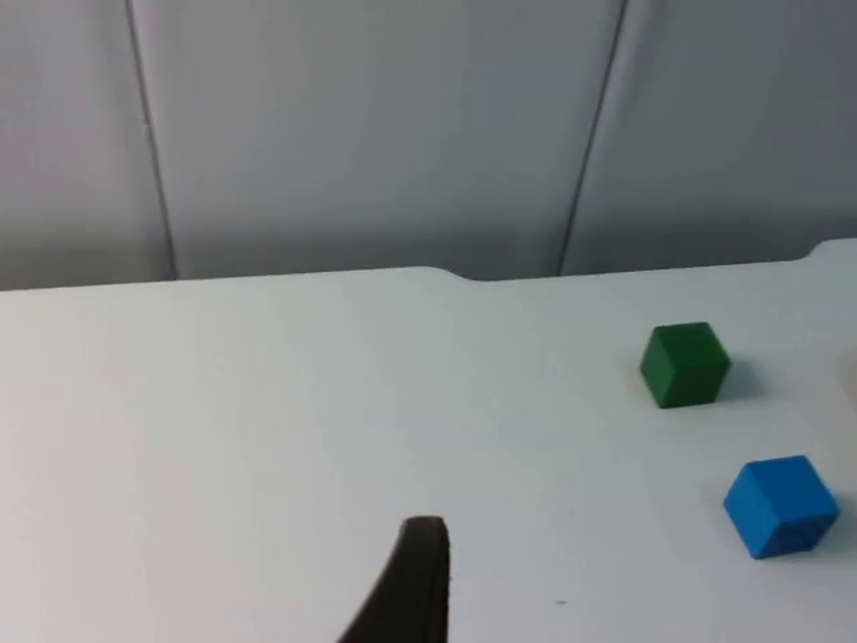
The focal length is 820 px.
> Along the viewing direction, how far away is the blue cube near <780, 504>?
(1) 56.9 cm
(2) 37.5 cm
1
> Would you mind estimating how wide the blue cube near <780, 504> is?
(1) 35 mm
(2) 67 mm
2
